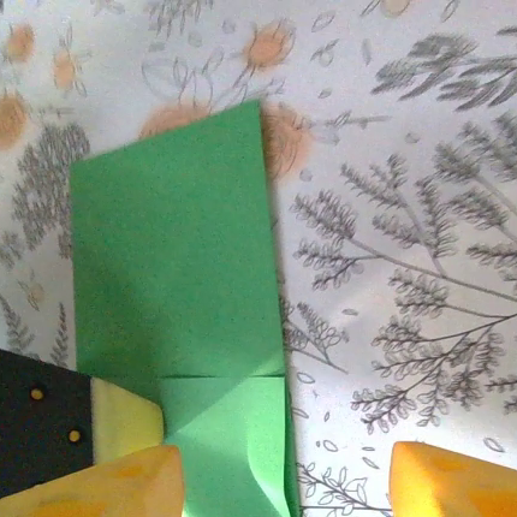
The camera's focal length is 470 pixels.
- If the gripper moves 2 inches in the direction it points, is it still short of the paper at (x=177, y=307), or not?
- Yep
- Is the sheet at (x=513, y=245) located at the right of the gripper, in this picture?
- Yep
- Do I correct left or right to get aligned with the paper at (x=177, y=307)?
- Left
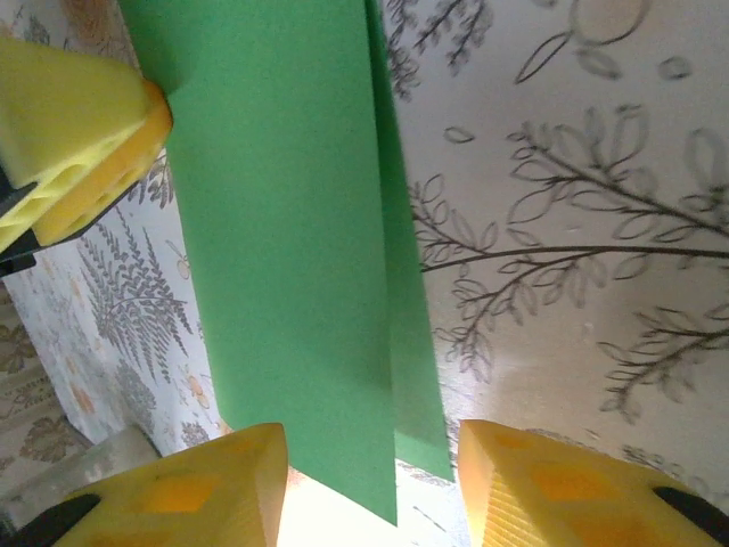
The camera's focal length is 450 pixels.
- If the gripper moves 1 inch in the direction it points, is it still short of the green sheet at (x=267, y=80), or not?
- Yep
- Is the green sheet at (x=267, y=80) located at the right of the gripper, in this picture?
- Nope
